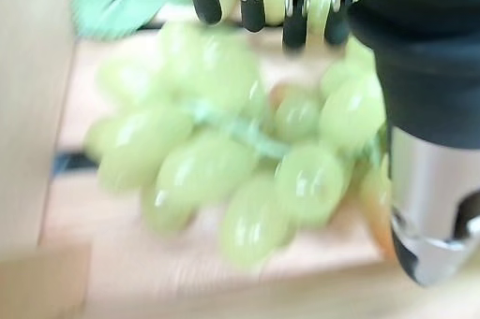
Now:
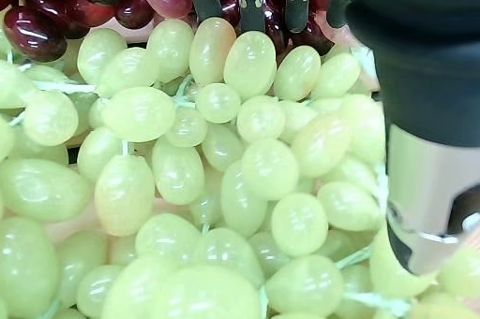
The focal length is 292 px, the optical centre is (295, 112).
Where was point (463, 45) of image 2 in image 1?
on the gripper
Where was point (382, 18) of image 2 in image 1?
on the gripper
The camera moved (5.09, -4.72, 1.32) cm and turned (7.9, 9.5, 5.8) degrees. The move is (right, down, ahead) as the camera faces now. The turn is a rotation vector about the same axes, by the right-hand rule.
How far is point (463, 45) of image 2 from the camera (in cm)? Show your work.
Same point in image 1: it moves with the camera, so can't triangulate
Depth ≈ 4.8 cm
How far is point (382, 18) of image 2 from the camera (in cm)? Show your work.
Same point in image 1: it moves with the camera, so can't triangulate
Depth ≈ 5.5 cm
